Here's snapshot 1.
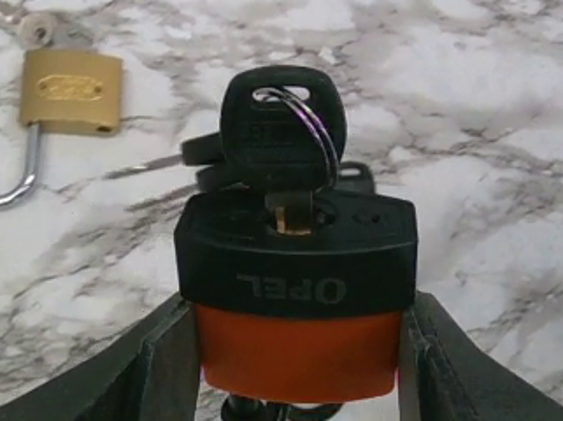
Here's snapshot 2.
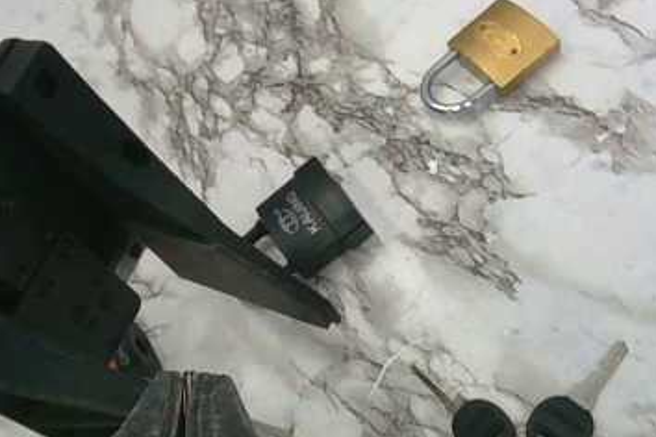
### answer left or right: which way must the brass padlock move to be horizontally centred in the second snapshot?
Left

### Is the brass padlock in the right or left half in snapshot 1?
Left

